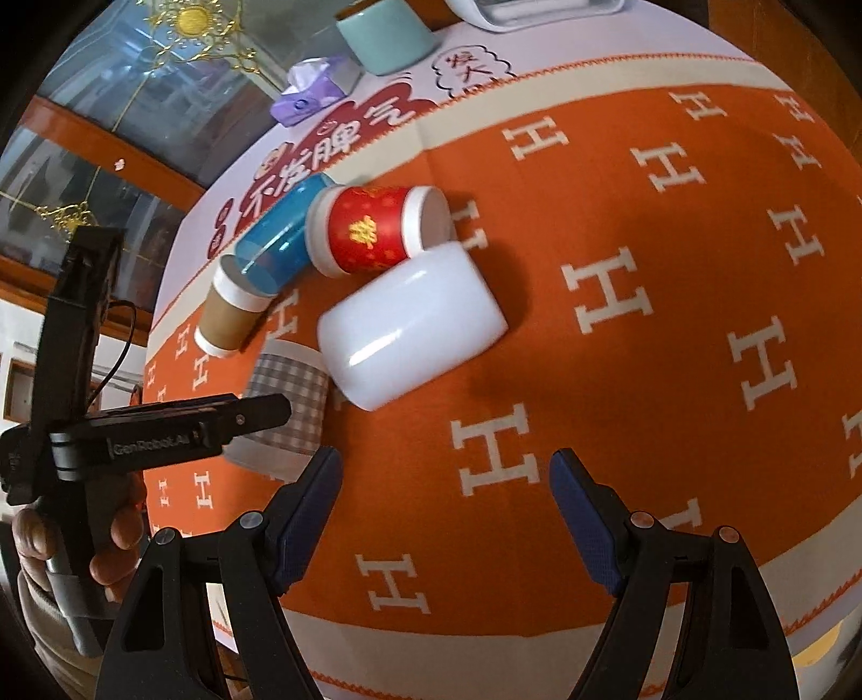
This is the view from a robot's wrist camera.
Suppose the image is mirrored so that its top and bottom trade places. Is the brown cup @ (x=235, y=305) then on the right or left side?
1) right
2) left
2
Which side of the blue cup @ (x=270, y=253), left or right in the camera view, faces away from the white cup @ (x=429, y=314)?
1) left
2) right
1
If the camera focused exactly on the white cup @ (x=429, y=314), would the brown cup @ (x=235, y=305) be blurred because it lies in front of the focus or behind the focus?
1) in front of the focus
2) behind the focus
2
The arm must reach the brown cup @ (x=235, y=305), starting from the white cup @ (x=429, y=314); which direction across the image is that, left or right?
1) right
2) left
2
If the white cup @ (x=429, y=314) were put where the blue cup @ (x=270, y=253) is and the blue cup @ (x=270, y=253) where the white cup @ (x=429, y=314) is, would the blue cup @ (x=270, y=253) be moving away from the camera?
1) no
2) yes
1
